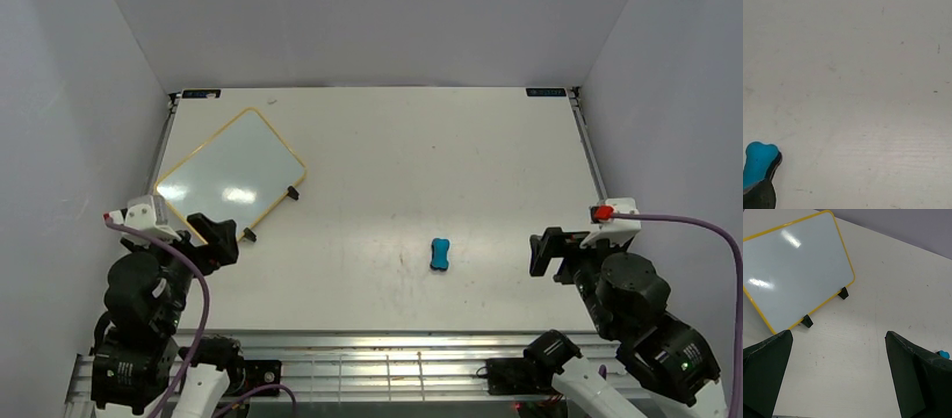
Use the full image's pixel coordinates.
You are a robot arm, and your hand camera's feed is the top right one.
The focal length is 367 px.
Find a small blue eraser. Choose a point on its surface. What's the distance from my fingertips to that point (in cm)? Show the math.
Where the fingertips would meet: pixel (870, 191), depth ≈ 14.9 cm
Small blue eraser: pixel (756, 165), depth ≈ 41.6 cm
Forward = object depth - fingertip depth = 41.6 - 14.9 = 26.7 cm
Right of the fingertips ≈ -14.1 cm
Down from the fingertips ≈ 0.1 cm
Straight-line distance = √(forward² + right² + down²) = √(26.7² + (-14.1)² + 0.1²) = 30.2 cm
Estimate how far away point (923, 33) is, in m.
0.513
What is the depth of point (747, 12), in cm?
53.4
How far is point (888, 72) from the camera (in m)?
0.489
